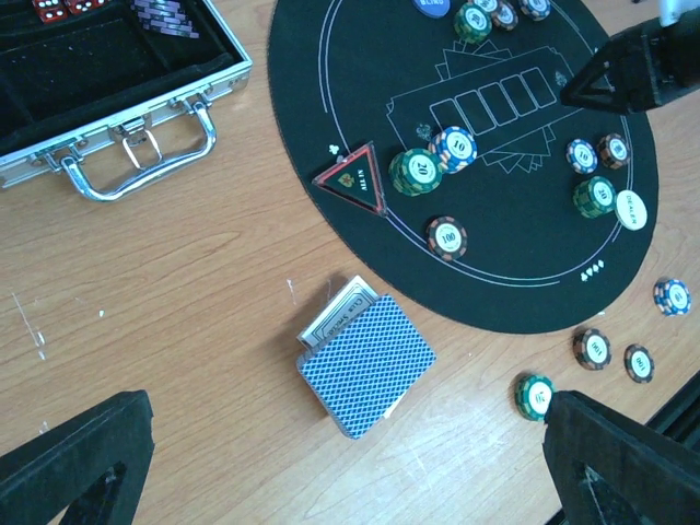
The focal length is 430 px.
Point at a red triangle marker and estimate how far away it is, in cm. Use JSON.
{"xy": [351, 181], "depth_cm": 36.2}
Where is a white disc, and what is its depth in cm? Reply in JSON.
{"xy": [630, 209], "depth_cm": 48.5}
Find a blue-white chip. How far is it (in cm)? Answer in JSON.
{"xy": [454, 149], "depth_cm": 39.9}
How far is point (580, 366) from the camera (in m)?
0.41
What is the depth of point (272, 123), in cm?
35.6
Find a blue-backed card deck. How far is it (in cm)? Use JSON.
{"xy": [366, 364], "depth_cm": 29.8}
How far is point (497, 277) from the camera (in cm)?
39.9
